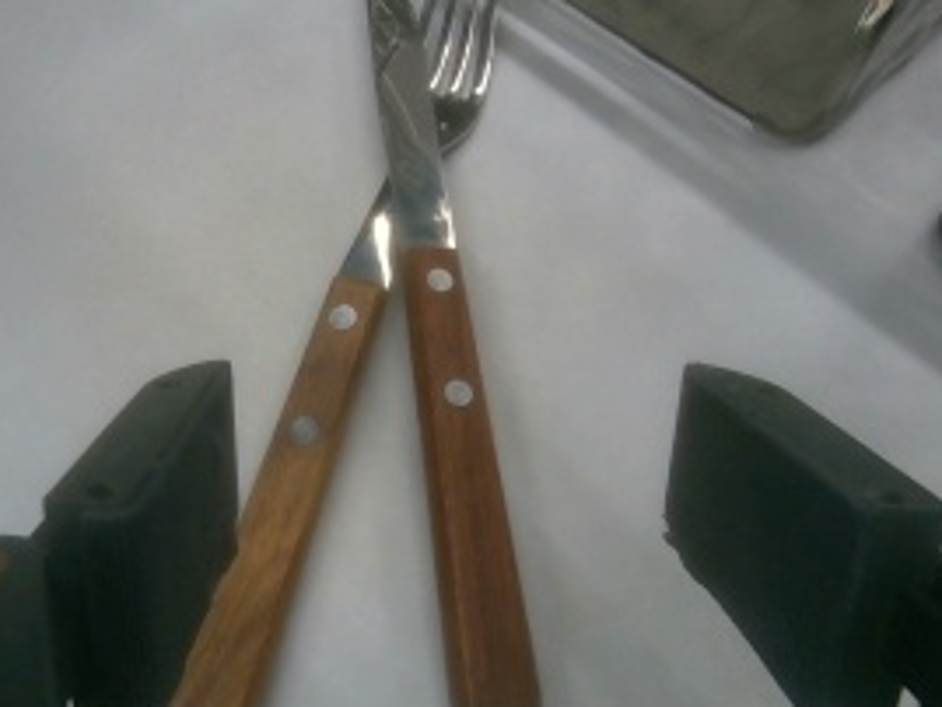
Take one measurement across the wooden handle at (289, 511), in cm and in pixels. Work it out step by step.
True span ~ 1.4 cm
Edge pixels: (249, 496), (314, 521)
Span in the image = sqrt((314 - 249)**2 + (521 - 496)**2) = 70 px
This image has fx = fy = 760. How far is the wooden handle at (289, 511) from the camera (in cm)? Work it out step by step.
Distance from the camera = focal length * true span / span in the image = 760 * 1.4 / 70 = 15.2 cm
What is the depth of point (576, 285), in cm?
17.7
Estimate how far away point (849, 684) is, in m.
0.07
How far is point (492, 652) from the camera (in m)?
0.14
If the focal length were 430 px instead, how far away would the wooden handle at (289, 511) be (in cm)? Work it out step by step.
Distance from the camera = focal length * true span / span in the image = 430 * 1.4 / 70 = 8.6 cm
